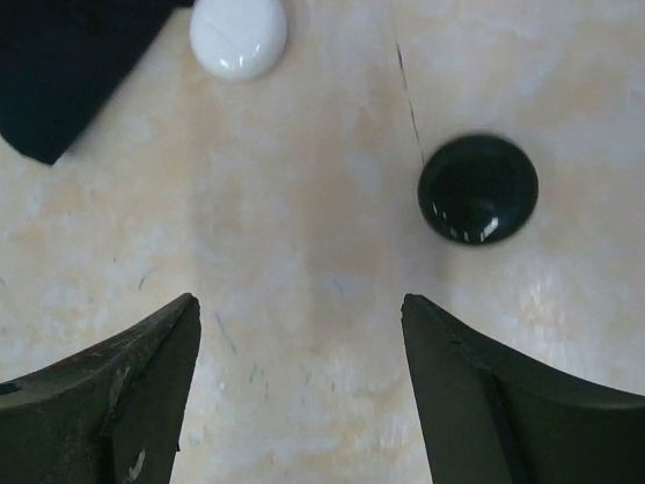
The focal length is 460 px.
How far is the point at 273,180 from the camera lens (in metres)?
0.23

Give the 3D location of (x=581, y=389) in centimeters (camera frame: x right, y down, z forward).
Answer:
(4.2, 2.4, 7.3)

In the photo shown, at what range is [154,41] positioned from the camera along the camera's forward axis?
24.5 cm

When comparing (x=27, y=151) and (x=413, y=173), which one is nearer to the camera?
(x=413, y=173)

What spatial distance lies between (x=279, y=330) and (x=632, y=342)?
157 millimetres

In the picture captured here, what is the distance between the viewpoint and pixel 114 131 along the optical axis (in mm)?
252

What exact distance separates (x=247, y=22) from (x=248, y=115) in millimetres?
43

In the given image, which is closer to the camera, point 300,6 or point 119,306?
point 300,6

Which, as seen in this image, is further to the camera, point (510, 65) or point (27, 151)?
point (27, 151)

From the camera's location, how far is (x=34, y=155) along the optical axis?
0.781 ft

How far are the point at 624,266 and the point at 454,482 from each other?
5.59 inches

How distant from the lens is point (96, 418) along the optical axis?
7.4 cm

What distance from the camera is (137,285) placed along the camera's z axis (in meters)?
0.25

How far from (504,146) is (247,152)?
0.12 m

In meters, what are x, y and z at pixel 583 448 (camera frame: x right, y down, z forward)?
(0.031, 0.025, 0.054)

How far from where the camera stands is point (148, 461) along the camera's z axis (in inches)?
3.85

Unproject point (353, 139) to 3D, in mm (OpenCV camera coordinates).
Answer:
(15, -49, 219)

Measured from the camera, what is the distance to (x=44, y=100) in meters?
0.23

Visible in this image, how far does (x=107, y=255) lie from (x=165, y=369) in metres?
0.17

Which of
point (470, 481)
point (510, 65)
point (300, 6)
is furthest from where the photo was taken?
point (300, 6)

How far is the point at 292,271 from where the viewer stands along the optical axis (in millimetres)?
228

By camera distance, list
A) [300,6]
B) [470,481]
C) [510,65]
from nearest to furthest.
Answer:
1. [470,481]
2. [510,65]
3. [300,6]

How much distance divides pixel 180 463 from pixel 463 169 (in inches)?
8.32
